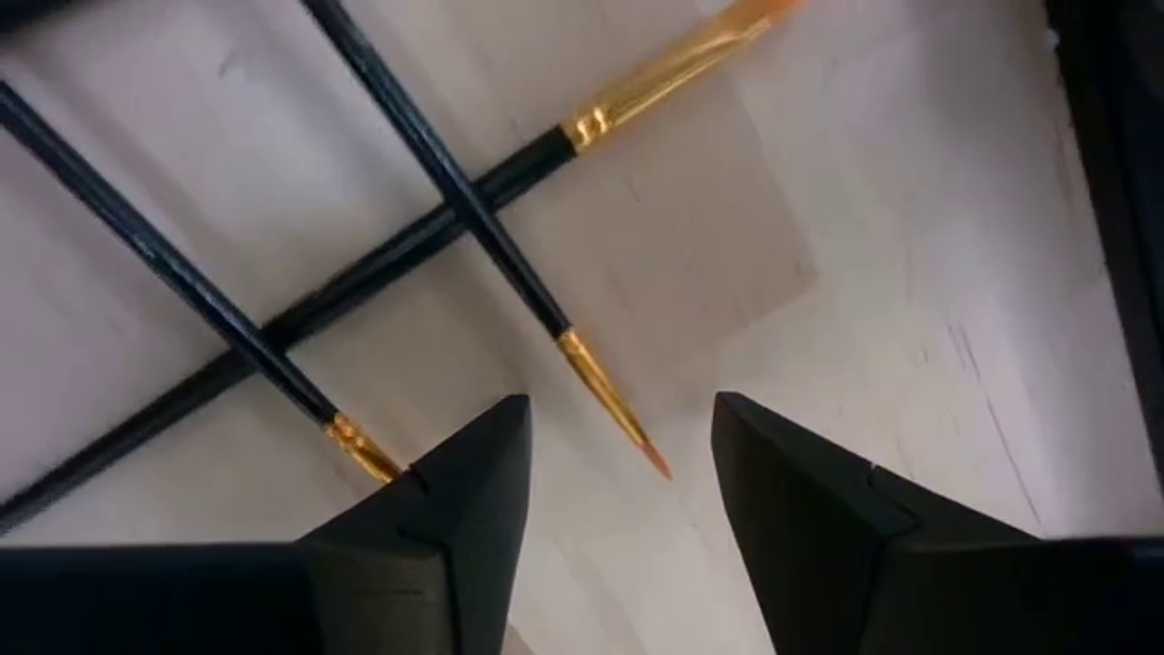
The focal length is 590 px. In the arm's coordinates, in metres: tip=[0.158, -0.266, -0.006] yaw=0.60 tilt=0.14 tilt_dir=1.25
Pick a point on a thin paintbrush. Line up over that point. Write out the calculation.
Thin paintbrush: pixel (59, 161)
Spot straight below the gripper: (634, 419)
Error right in the image ≈ -0.086 m
Error up in the image ≈ 0.047 m
Image right, in the arm's axes = (cos(yaw), sin(yaw)) = (cos(0.60), sin(0.60)) = (0.825, 0.565)
Image up, in the arm's axes = (-sin(yaw), cos(yaw)) = (-0.565, 0.825)
Move = error right × image right + error up × image up = -0.086 × (0.825, 0.565) + 0.047 × (-0.565, 0.825) = (-0.098, -0.010) m
New position = tip + move = (0.158, -0.266) + (-0.098, -0.010) = (0.060, -0.276) m
Length of the move = √((-0.098)² + (-0.010)²) = 0.099 m
Lined up before the move (within 0.02 m)? 0.099 ≥ 0.02, so no
